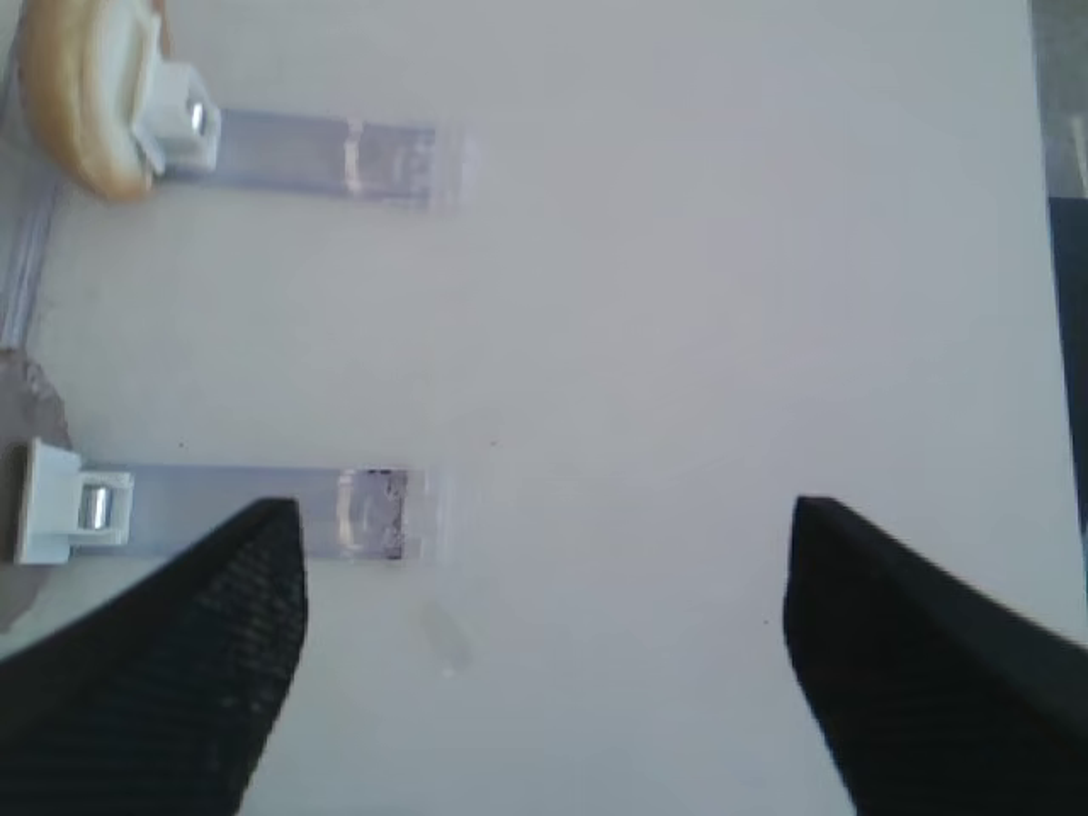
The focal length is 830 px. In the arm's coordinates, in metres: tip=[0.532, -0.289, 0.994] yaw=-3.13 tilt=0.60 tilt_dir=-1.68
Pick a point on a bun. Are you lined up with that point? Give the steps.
Bun: at (80, 46)
Where the gripper would land if it went straight down: (496, 561)
Error right in the image: about -0.132 m
Error up in the image: about 0.152 m
Image right, in the arm's axes = (cos(yaw), sin(yaw)) = (cos(-3.13), sin(-3.13)) = (-1.000, -0.012)
Image up, in the arm's axes = (-sin(yaw), cos(yaw)) = (0.012, -1.000)
Move = error right * image right + error up * image up = -0.132 * (-1.000, -0.012) + 0.152 * (0.012, -1.000) = (0.134, -0.150) m
New position = tip + move = (0.532, -0.289) + (0.134, -0.150) = (0.666, -0.439) m
Distance to move = sqrt(0.134^2 + (-0.150)^2) = 0.201 m
Lined up (within 0.02 m)? 0.201 >= 0.02, so no
